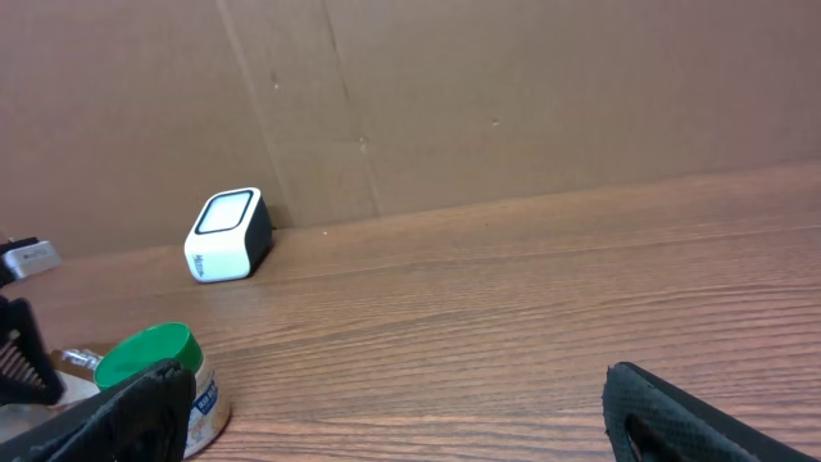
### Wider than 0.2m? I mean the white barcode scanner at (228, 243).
Nope.

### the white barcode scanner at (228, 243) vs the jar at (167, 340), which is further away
The white barcode scanner.

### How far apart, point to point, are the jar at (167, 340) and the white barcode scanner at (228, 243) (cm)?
24.7cm.

